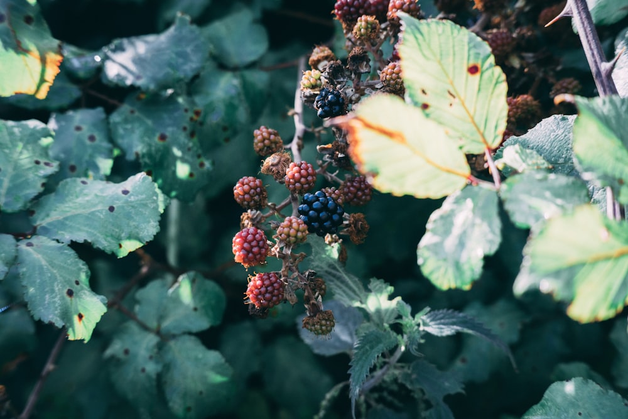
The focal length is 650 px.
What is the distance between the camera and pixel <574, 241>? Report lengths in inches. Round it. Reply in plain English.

Along the camera's viewing axis, pixel <574, 241> is 7 in out.

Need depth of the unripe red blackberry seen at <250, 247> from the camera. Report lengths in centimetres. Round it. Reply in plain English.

The unripe red blackberry seen at <250, 247> appears at a camera distance of 25 cm.

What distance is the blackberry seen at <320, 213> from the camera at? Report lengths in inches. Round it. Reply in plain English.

The blackberry seen at <320, 213> is at a depth of 10 in.

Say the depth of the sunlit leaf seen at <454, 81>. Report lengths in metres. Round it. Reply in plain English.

The distance from the camera to the sunlit leaf seen at <454, 81> is 0.21 m.

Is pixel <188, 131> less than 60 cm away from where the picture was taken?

yes

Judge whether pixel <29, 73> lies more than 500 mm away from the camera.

no

